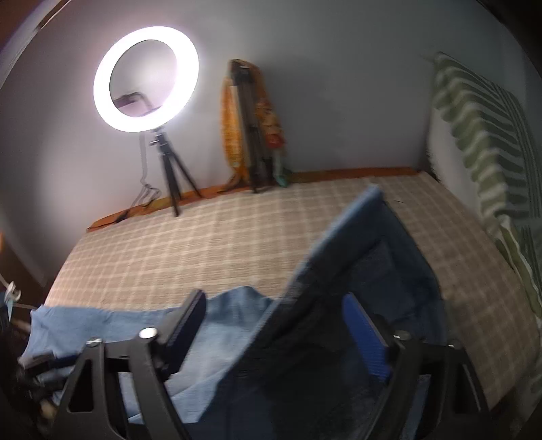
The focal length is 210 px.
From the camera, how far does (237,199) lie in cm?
48.4

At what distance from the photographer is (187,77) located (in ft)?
1.093

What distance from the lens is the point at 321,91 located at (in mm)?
417

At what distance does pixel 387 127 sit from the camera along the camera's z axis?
47.4 cm

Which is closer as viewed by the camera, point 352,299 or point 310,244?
point 352,299

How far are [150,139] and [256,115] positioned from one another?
279 mm

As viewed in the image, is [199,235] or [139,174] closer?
[199,235]

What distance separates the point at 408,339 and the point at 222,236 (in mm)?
364

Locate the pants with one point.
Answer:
[339,257]

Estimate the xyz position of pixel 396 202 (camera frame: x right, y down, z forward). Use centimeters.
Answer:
(27.7, -7.0, 40.7)

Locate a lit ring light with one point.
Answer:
(146, 80)

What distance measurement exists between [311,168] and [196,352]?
0.518 m

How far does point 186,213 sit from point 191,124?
0.753 feet

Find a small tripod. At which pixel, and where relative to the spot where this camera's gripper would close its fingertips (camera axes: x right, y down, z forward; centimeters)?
(173, 176), offset (-24.4, -17.6, 32.9)

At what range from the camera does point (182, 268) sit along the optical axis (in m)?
0.342

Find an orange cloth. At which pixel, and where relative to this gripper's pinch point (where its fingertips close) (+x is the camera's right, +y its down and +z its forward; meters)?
(232, 125), offset (-0.093, -0.283, 0.299)

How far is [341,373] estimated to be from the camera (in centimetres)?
17.7

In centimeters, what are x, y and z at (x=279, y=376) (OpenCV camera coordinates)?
(0.7, 15.1, 18.5)

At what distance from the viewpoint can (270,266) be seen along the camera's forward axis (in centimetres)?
32.3

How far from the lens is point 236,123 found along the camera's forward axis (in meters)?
0.413

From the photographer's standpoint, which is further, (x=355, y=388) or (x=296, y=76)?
(x=296, y=76)
